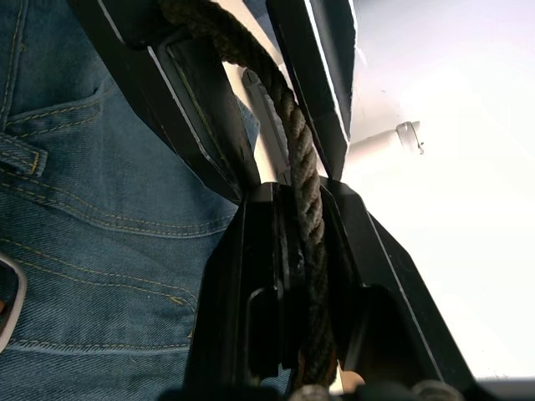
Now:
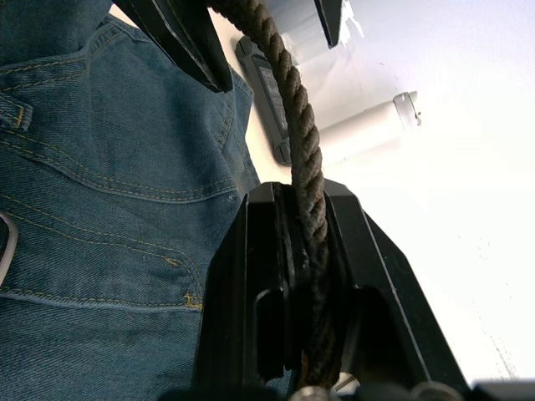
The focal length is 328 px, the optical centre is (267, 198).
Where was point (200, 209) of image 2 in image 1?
[205, 244]
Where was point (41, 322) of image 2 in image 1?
[44, 373]
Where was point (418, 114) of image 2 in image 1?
[421, 143]
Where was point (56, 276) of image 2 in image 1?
[62, 323]
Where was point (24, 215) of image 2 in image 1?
[34, 261]
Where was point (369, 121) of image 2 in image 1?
[373, 149]
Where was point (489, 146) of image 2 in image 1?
[491, 177]
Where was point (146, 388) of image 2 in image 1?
out of view
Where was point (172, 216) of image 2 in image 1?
[178, 253]
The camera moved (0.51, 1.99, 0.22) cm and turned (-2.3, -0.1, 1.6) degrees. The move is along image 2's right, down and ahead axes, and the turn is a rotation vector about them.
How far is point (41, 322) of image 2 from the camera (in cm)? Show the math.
Same point in image 1: (44, 373)
Lens distortion: small
Without the rotation = (44, 373) rotated by (2.3, 0.1, -1.6) degrees = (54, 362)
Shift in y = 362 - 322 = 40 px
Pixels from centre = 362 - 198 = 164 px
Depth = (focal length * move down - pixels from centre * move ahead) / shift = (328 * 1.99 - 164 * 0.22) / 40 = (652.72 - 36.08) / 40 = 616.64 / 40 = 15.4 cm
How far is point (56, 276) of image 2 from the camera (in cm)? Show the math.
Same point in image 1: (62, 323)
Lens distortion: small
Without the rotation = (62, 323) rotated by (2.3, 0.1, -1.6) degrees = (69, 314)
Shift in y = 314 - 276 = 38 px
Pixels from centre = 314 - 198 = 116 px
Depth = (focal length * move down - pixels from centre * move ahead) / shift = (328 * 1.99 - 116 * 0.22) / 38 = (652.72 - 25.52) / 38 = 627.2 / 38 = 16.5 cm
